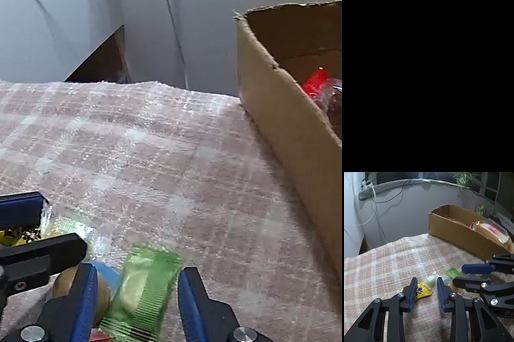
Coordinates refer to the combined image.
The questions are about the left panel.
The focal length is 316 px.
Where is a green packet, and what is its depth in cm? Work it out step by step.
Position in the image: (142, 302)
Edges: (116, 287), (167, 304)
Span in pixels = sqrt((167 - 116)^2 + (304 - 287)^2) = 54 px
Actual span: about 2.3 cm
Depth = focal length * actual span / span in pixels = 316 * 2.3 / 54 = 13.5 cm
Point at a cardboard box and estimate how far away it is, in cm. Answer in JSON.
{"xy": [310, 159], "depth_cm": 11.3}
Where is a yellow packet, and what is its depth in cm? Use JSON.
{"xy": [8, 236], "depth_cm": 16.1}
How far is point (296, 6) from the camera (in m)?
0.149
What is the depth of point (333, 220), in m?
0.105
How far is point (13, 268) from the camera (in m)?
0.116
